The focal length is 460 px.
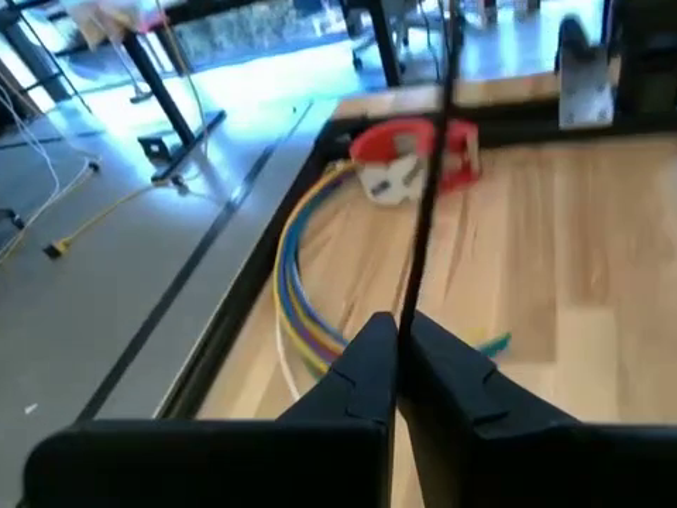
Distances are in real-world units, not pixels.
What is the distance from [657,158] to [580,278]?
0.560 ft

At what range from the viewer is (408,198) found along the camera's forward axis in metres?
0.492

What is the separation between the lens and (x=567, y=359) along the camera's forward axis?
31.5cm

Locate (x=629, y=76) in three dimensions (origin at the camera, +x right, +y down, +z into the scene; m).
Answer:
(0.284, -0.172, 0.436)

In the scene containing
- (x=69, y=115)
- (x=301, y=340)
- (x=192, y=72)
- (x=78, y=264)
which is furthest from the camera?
(x=69, y=115)

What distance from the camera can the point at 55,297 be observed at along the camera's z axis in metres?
2.176

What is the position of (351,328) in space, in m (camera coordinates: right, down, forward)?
(0.012, 0.064, 0.394)

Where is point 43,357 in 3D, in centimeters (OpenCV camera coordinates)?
(-120.6, 42.4, 186.6)

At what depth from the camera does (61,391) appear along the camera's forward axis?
169.3 cm

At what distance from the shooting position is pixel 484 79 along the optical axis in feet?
2.087

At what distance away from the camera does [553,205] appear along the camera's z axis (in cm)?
42.5

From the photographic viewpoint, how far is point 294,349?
1.292ft

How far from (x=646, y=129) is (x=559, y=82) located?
0.153 metres

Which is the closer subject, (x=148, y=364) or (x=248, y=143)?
(x=148, y=364)

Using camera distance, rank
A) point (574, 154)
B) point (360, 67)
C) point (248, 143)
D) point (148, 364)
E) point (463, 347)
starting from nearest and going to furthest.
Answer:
1. point (463, 347)
2. point (574, 154)
3. point (148, 364)
4. point (248, 143)
5. point (360, 67)

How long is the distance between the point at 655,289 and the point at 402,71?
97.47 inches

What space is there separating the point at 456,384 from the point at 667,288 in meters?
0.345

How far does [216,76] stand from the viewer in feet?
12.188

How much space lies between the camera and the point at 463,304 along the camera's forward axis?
376mm

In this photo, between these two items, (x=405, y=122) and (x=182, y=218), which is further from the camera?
(x=182, y=218)

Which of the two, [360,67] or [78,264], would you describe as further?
[360,67]

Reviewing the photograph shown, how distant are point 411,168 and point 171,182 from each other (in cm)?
248.4

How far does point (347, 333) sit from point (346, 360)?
31.9 cm
